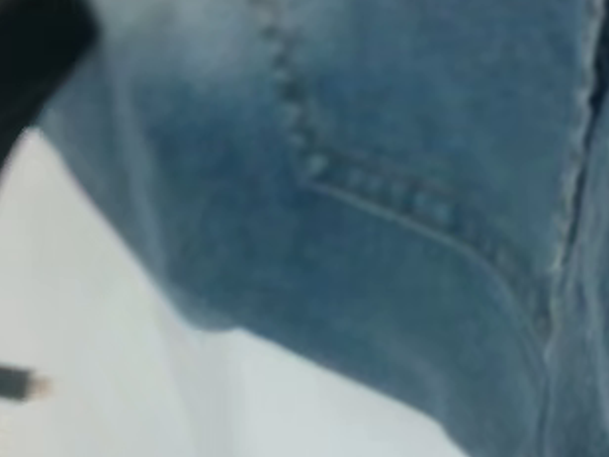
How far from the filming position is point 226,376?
0.450m

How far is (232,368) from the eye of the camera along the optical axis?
44.1 centimetres

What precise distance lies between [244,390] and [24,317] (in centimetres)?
26.7

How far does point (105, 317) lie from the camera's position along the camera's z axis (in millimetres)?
550

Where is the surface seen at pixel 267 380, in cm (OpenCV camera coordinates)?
(-1.3, 5.3, 41.7)

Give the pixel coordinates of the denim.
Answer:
[428,62]

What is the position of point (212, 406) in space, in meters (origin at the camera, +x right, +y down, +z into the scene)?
(-0.036, 0.070, 0.472)

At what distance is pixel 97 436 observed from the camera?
62.5 centimetres

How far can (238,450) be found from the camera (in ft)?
1.519

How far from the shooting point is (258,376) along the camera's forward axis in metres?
0.424

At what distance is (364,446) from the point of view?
14.62 inches

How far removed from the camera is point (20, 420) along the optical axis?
2.505 feet
